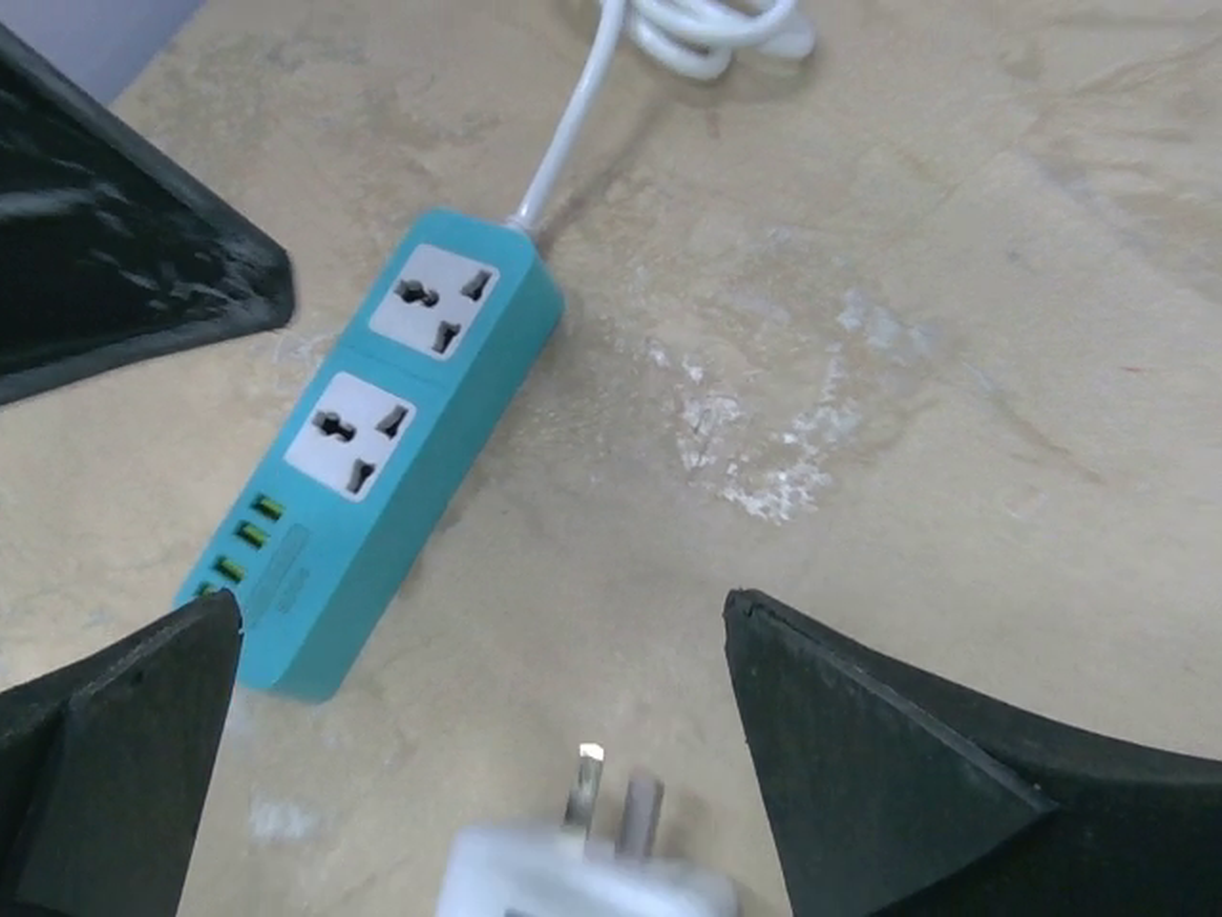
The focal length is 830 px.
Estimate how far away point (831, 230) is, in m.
0.25
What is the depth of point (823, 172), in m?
0.26
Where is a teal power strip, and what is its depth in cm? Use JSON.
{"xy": [323, 533], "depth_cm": 24.1}
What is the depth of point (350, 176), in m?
0.33
